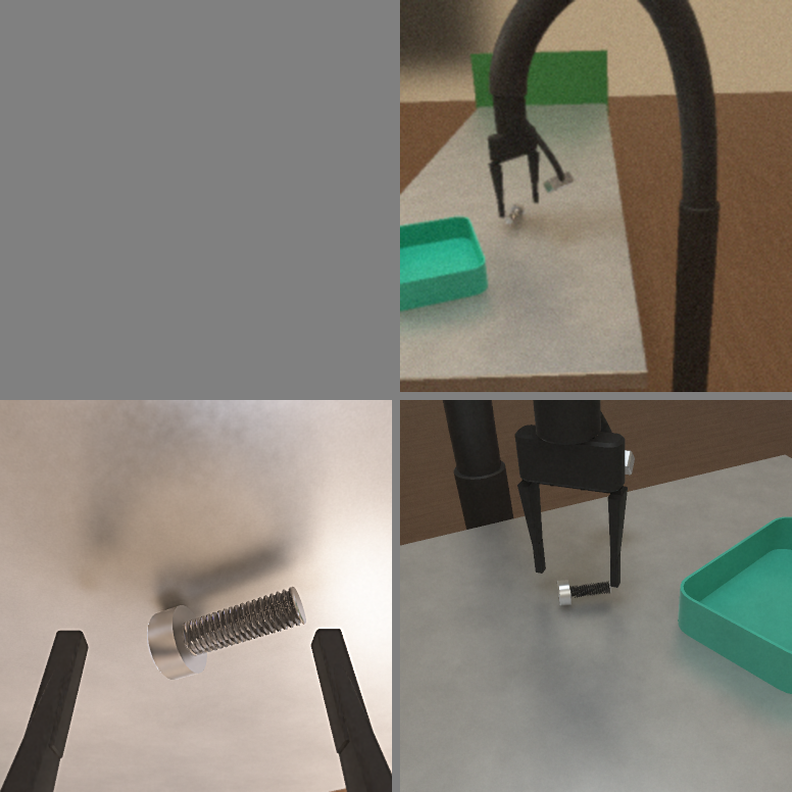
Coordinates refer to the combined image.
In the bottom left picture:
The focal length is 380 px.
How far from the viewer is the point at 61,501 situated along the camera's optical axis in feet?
0.43

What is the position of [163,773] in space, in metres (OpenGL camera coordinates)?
(-0.029, -0.164, -0.349)

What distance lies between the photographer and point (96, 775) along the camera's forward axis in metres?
0.35

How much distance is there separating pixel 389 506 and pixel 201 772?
0.976 feet

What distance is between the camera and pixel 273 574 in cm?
15.4

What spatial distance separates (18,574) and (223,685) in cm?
12.7

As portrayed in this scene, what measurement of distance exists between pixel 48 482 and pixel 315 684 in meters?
0.18

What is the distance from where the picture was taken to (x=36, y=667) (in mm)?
212

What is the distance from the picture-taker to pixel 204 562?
0.492 feet

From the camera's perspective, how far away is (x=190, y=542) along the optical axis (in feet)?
0.47

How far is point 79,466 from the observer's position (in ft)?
0.40

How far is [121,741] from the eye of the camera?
29.2 cm

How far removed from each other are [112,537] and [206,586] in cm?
4.4

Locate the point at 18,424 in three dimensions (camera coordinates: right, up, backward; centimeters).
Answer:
(-5.1, 5.0, -11.1)

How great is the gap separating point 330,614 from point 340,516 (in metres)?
0.06

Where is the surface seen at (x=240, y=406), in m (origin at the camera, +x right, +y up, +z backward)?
(0.013, 0.053, -0.105)

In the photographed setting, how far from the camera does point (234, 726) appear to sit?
0.884 feet
